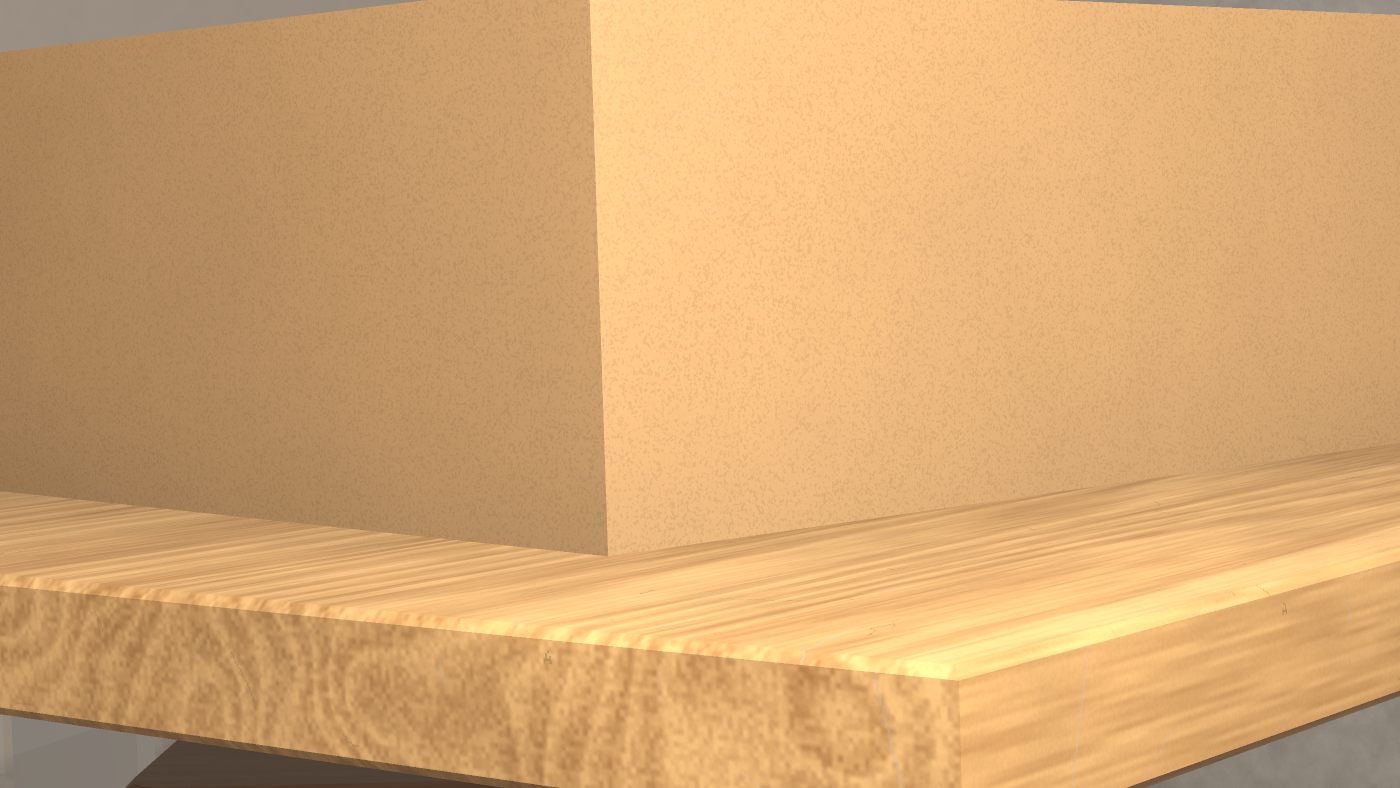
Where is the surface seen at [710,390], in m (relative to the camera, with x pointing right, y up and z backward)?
(0.002, 0.001, -0.604)

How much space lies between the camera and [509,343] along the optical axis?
0.604 meters

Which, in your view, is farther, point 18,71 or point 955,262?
point 18,71

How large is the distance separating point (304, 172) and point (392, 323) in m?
0.048

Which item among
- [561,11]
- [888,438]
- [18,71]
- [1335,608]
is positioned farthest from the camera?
[18,71]

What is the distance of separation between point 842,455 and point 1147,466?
0.112 metres

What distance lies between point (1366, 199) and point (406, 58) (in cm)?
29.2

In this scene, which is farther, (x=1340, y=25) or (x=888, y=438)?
(x=1340, y=25)

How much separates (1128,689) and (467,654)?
117 millimetres

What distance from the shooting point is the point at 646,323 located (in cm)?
59.1

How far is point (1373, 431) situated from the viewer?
77.8cm

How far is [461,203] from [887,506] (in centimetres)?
12.1

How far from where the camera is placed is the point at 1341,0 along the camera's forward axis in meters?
3.792

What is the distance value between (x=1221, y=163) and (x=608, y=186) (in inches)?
8.36

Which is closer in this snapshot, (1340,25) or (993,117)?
(993,117)

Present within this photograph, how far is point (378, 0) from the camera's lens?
4976 mm

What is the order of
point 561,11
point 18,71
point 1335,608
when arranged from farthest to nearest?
point 18,71, point 561,11, point 1335,608

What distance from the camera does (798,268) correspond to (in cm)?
62.1

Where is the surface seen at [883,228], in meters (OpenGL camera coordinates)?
(0.042, 0.038, -0.640)

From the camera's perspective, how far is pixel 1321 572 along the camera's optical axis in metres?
0.532

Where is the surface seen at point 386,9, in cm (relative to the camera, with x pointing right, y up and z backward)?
(-7.1, 8.7, -62.8)

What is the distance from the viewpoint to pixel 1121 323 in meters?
0.700

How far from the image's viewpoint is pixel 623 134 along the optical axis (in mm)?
585
